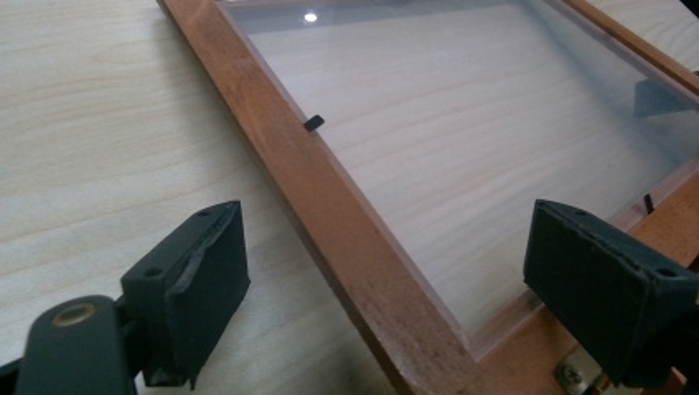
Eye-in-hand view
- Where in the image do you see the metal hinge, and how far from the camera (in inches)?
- [576, 374], 3.0 inches
